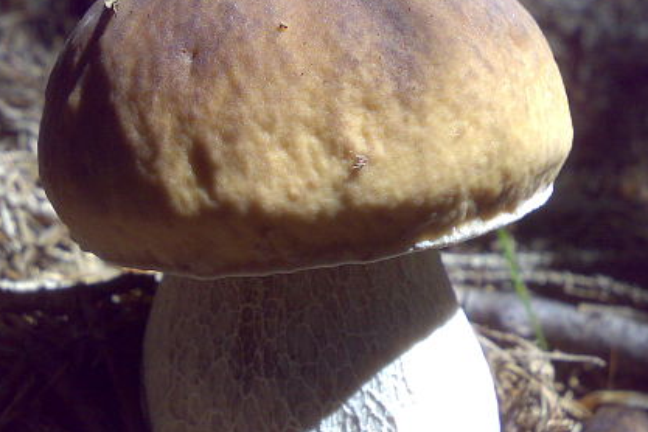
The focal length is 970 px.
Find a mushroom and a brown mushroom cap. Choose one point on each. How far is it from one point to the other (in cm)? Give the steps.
Mushroom: pixel (310, 230), depth ≈ 16.4 cm
Brown mushroom cap: pixel (300, 109), depth ≈ 16.2 cm
Gap in the image plane ≈ 2.0 cm
Depth gap = 16.4 − 16.2 = 0.2 cm
Total distance = √(gap in the image plane² + depth gap²) = √(2.0² + 0.2²) = 2.0 cm
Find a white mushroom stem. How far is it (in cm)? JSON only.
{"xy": [328, 417], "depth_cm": 19.7}
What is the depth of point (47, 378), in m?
0.237
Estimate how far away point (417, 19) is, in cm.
17.0
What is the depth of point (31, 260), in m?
0.284
